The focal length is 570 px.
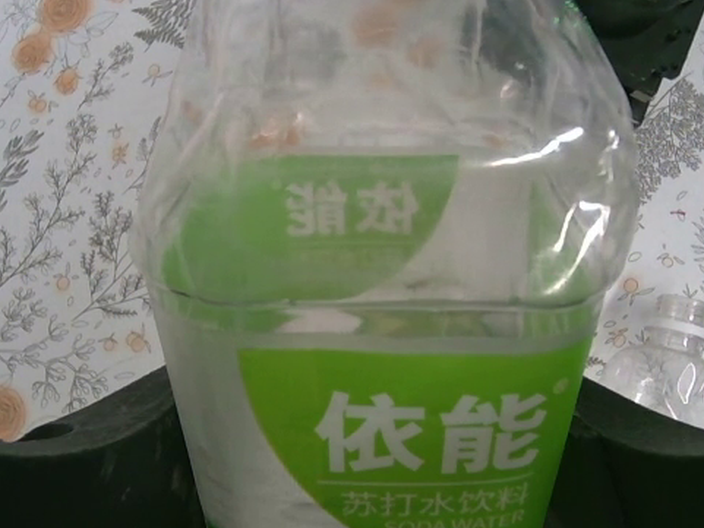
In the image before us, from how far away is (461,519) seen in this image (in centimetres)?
7.6

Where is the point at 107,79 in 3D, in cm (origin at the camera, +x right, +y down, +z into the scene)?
(-17.4, -13.2, 40.8)

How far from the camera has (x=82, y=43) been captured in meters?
0.415

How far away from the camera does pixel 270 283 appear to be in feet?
0.222

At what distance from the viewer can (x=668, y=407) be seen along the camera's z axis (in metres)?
0.331

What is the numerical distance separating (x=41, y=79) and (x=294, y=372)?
43.6 cm

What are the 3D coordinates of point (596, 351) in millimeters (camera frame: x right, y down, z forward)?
(147, 53, 341)

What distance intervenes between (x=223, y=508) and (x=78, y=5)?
1.461ft

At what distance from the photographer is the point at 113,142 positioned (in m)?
0.401

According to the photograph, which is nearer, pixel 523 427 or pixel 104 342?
pixel 523 427

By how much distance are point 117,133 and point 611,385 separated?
14.30 inches

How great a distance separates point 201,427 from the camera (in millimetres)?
77

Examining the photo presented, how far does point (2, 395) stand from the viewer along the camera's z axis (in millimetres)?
390

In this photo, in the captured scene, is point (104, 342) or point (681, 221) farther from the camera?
point (104, 342)

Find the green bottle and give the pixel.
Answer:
(385, 338)

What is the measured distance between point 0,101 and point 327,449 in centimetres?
45.1

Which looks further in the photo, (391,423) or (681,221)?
(681,221)

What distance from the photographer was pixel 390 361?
0.067 metres
